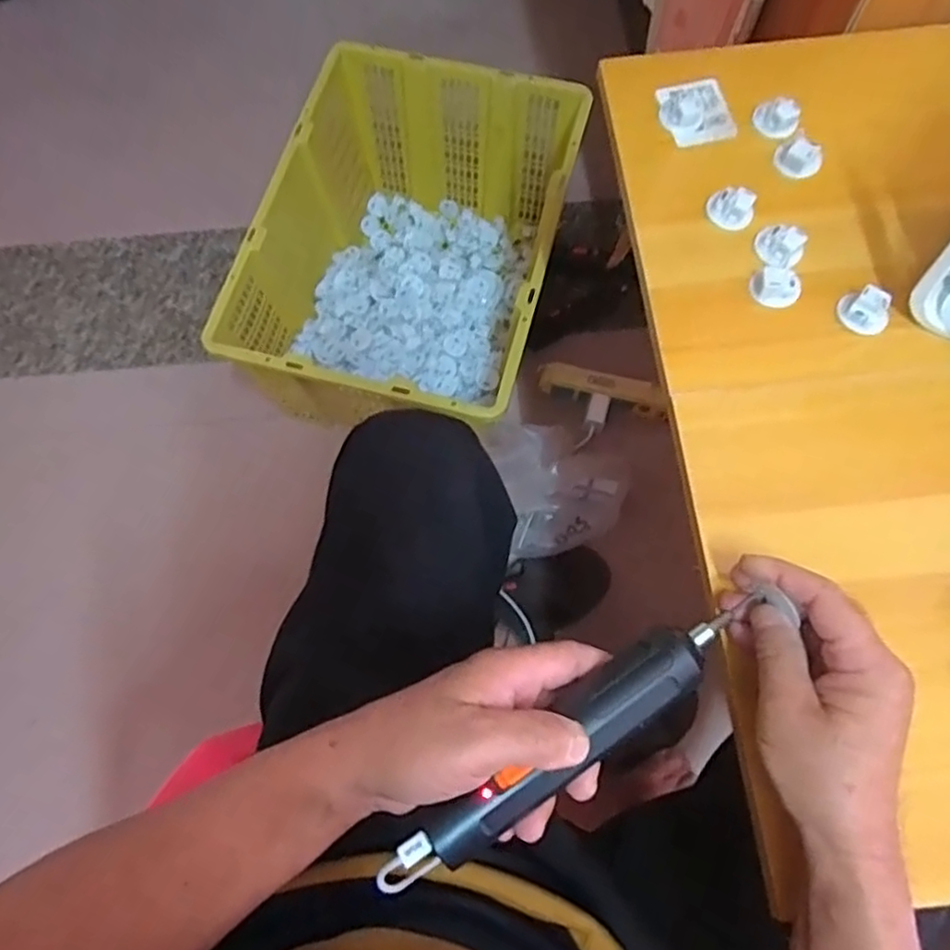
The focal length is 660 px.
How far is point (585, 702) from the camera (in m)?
0.325
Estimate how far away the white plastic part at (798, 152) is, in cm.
48.3
